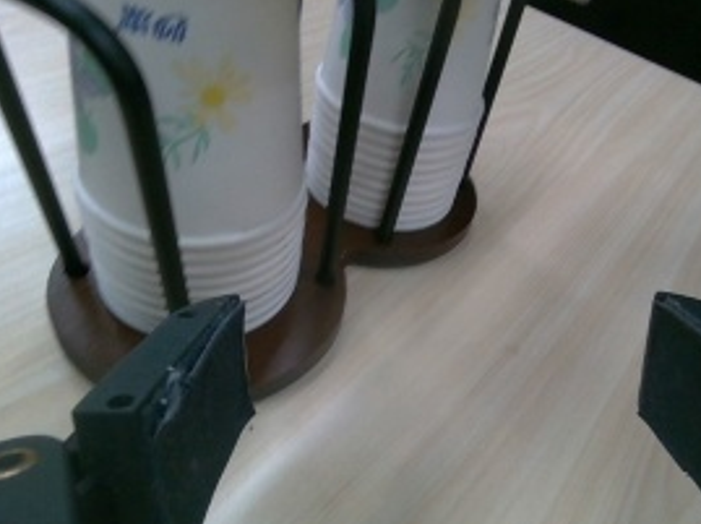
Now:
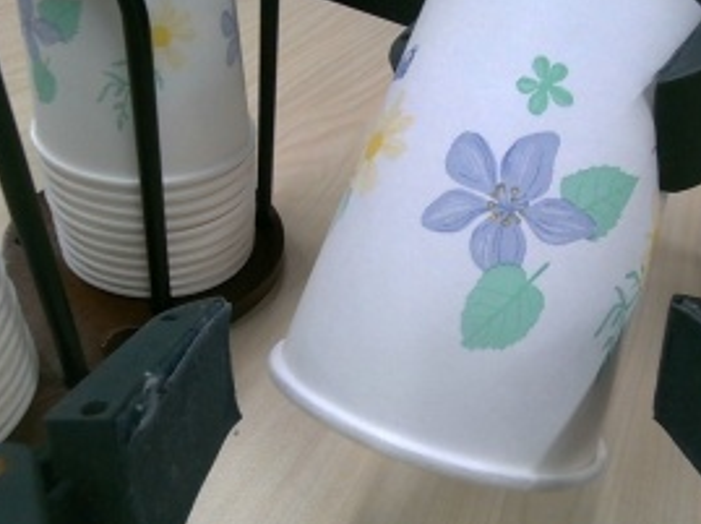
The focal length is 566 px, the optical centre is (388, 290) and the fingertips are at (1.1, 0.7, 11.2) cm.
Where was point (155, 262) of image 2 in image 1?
[393, 198]
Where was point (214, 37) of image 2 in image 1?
[486, 22]
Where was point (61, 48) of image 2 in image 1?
[378, 15]
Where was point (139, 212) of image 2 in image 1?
[395, 154]
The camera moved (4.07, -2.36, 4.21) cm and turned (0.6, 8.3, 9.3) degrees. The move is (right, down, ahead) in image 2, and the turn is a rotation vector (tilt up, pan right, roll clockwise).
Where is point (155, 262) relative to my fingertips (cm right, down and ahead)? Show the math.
Same point in image 1: (393, 198)
Lens distortion: small
With the camera's turn undone = (393, 198) rotated by (-0.6, -8.3, -9.3) degrees = (296, 210)
Shift in x = 296 - 155 = 141 px
Pixels from centre = 296 - 388 = -92 px
Depth = (focal length × move right - pixels from centre × move ahead) / shift = (566 × 4.07 - (-92) × 4.21) / 141 = (2303.62 - (-387.32)) / 141 = 2690.94 / 141 = 19.1 cm
Right of the camera = (x - centre x) × depth / focal length = (155 - 388) × 19.1 / 566 = -7.9 cm
Down from the camera = (y - centre y) × depth / focal length = (262 - 290) × 19.1 / 566 = -0.9 cm
From the fingertips = (right, down, depth) - fingertips = (-7.9, -0.9, 19.1) - (1.1, 0.7, 11.2) = (-9.0, -1.6, 7.9) cm
Between the fingers? no
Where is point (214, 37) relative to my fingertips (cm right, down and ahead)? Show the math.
Same point in image 1: (486, 22)
Lens distortion: small
With the camera's turn undone = (486, 22) rotated by (-0.6, -8.3, -9.3) degrees = (360, 26)
Shift in x = 360 - 214 = 146 px
Pixels from centre = 360 - 388 = -28 px
Depth = (focal length × move right - pixels from centre × move ahead) / shift = (566 × 4.07 - (-28) × 4.21) / 146 = (2303.62 - (-117.88)) / 146 = 2421.5 / 146 = 16.6 cm
Right of the camera = (x - centre x) × depth / focal length = (214 - 388) × 16.6 / 566 = -5.1 cm
Down from the camera = (y - centre y) × depth / focal length = (37 - 290) × 16.6 / 566 = -7.4 cm
From the fingertips = (right, down, depth) - fingertips = (-5.1, -7.4, 16.6) - (1.1, 0.7, 11.2) = (-6.2, -8.1, 5.4) cm
Between the fingers? no
